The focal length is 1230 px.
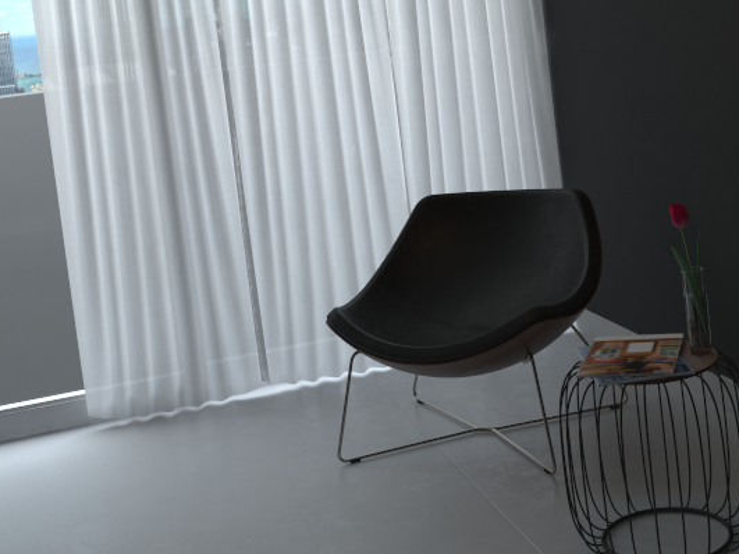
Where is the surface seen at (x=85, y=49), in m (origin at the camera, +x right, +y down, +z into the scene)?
(-0.97, -0.78, 4.23)

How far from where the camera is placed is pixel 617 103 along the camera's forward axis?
13.5 ft

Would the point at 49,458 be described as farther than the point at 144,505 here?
Yes

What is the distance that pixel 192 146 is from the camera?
440 centimetres

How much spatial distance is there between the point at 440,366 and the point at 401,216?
124 centimetres

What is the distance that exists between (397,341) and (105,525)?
95 centimetres

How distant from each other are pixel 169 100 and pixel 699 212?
189cm

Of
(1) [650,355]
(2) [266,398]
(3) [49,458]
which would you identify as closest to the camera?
(1) [650,355]

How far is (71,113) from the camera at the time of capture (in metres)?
4.24

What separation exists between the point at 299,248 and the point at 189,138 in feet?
1.84

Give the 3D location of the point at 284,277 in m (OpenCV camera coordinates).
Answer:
(-0.30, 0.00, 4.53)

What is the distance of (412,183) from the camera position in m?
4.62

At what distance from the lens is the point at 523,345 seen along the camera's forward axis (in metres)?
3.44

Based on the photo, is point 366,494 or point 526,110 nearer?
point 366,494

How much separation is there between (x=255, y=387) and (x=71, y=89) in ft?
4.09

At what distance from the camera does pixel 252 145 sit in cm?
442

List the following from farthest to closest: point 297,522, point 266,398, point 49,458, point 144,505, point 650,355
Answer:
point 266,398, point 49,458, point 144,505, point 297,522, point 650,355

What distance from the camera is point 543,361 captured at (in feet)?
14.8

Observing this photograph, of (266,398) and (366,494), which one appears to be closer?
(366,494)

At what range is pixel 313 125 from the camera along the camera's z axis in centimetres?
446

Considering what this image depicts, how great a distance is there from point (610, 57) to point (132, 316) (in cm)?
188

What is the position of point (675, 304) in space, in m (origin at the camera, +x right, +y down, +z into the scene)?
(0.99, 0.09, 3.99)

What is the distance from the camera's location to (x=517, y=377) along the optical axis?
4.37 metres
